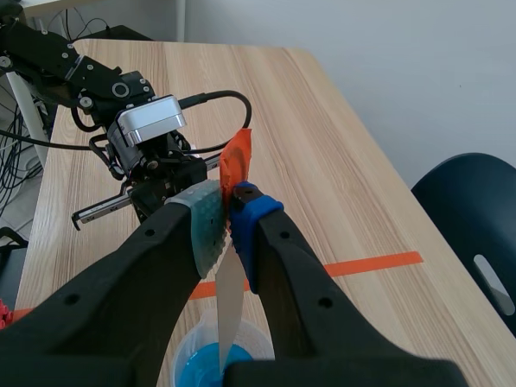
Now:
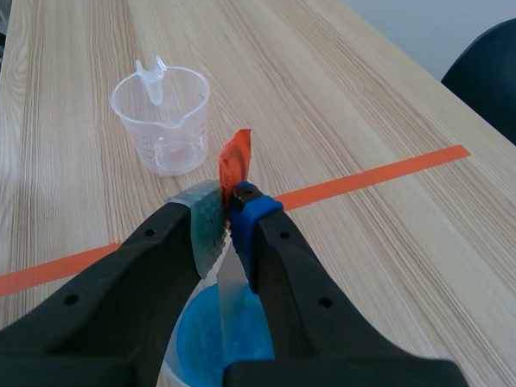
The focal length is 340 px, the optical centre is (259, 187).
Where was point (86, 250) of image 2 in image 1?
hidden
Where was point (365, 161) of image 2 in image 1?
[340, 253]
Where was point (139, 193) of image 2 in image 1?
hidden
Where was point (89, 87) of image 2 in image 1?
hidden
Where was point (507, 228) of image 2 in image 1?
[439, 329]
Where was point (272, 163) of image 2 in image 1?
hidden
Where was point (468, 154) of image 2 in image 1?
[422, 260]
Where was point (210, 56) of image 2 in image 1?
[230, 136]
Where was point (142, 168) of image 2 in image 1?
hidden
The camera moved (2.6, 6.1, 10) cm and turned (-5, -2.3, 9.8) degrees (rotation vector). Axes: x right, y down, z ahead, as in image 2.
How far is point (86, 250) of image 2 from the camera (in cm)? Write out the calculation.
In image 1: hidden, so can't triangulate
Depth by eye ≈ 31.5 cm
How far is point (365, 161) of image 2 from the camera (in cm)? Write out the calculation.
In image 1: (340, 253)
Lens distortion: small
Without the rotation = (340, 253) rotated by (5, 2.3, -9.8) degrees = (361, 208)
Parallax in y = 208 - 161 = 47 px
Pixels from centre = 208 - 187 = 21 px
Depth = (focal length · move down - pixels from centre · move ahead) / parallax = (340 · 6.1 - 21 · 10) / 47 = (2074 - 210) / 47 = 1864 / 47 = 39.7 cm
